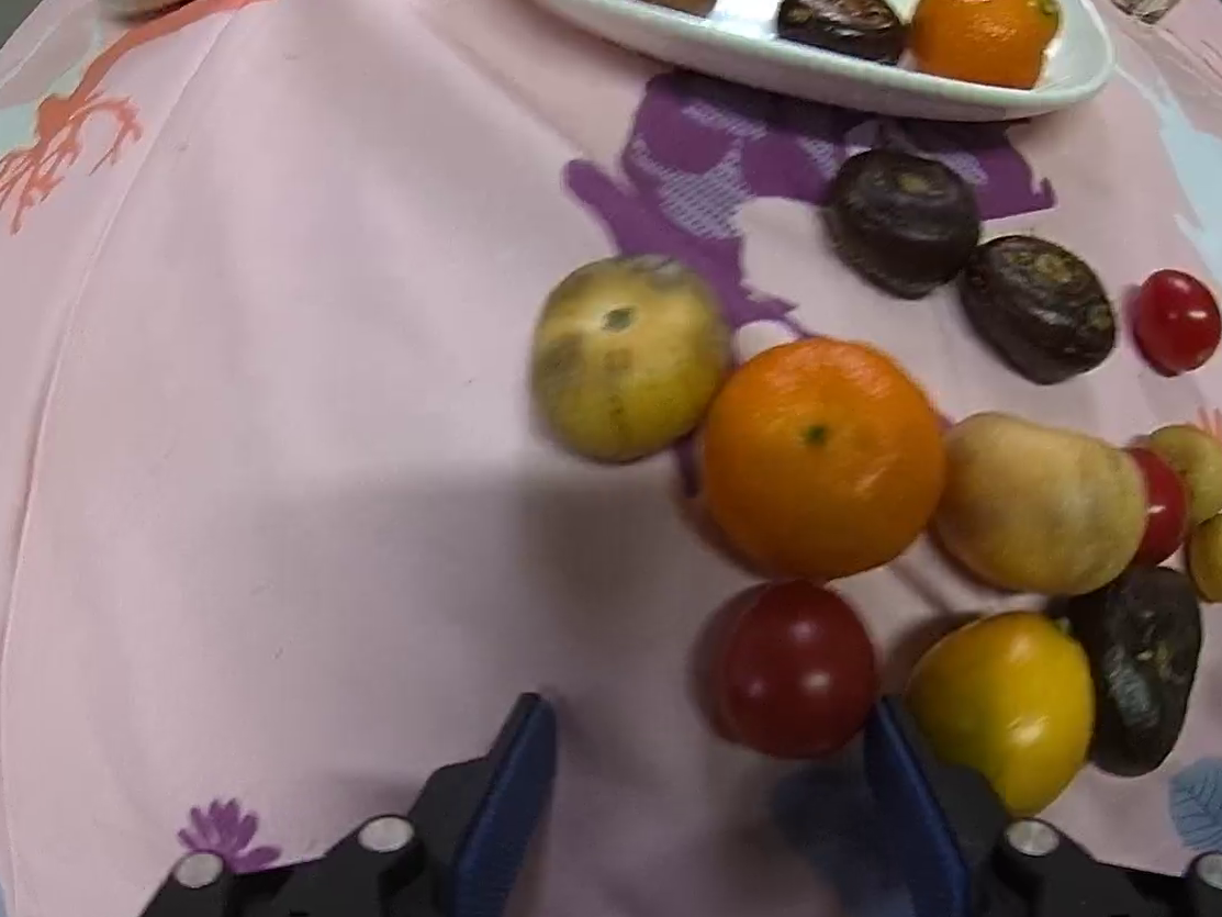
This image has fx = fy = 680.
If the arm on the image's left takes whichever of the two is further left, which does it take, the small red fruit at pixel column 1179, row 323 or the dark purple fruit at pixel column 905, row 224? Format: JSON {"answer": "the dark purple fruit"}
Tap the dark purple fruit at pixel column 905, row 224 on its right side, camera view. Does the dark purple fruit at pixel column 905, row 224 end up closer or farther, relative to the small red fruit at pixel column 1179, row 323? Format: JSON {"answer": "farther"}
